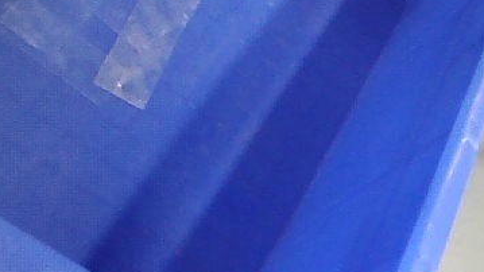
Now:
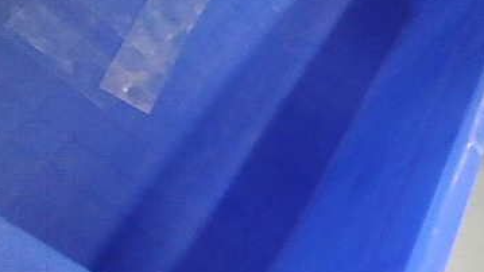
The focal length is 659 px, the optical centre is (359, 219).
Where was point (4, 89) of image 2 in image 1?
out of view
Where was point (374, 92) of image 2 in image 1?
[369, 88]
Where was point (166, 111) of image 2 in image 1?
[160, 106]
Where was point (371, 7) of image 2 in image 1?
[366, 3]
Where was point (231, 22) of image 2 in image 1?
[225, 17]
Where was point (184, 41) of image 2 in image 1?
[178, 36]
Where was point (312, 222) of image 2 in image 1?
[307, 218]
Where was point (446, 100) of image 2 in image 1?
[441, 95]
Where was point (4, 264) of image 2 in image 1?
out of view
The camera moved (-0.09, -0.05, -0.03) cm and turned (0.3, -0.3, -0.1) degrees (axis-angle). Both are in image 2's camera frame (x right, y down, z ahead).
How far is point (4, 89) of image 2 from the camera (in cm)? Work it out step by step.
Same point in image 1: out of view, so can't triangulate
Depth ~ 33.7 cm
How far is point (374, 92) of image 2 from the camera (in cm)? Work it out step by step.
Same point in image 1: (369, 88)
Lens distortion: small
With the camera's turn undone = (369, 88) rotated by (-0.3, 0.3, 0.1) degrees = (373, 92)
Disparity in x = 373 - 374 = -1 px, too small to triangulate
Depth ~ 46.0 cm
